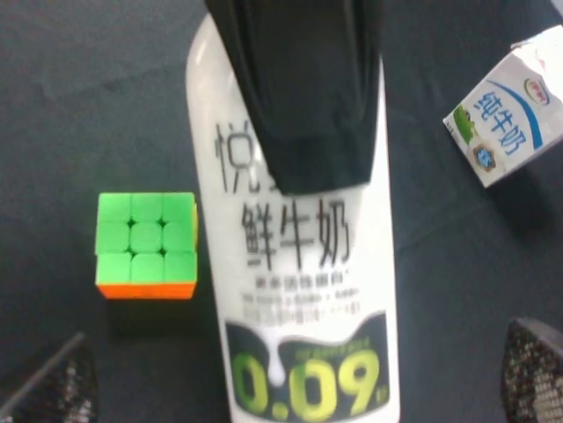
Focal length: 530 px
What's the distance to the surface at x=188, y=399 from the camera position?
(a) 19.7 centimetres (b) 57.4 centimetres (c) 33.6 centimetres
c
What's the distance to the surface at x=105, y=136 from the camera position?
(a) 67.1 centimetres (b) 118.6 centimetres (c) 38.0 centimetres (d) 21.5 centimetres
c
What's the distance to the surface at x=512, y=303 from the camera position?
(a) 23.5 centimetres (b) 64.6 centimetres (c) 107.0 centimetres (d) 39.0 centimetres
d
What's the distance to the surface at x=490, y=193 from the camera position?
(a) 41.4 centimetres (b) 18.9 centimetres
a
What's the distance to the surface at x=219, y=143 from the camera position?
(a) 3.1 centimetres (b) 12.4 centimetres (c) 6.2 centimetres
b
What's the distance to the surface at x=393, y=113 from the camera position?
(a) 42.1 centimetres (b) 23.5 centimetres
a
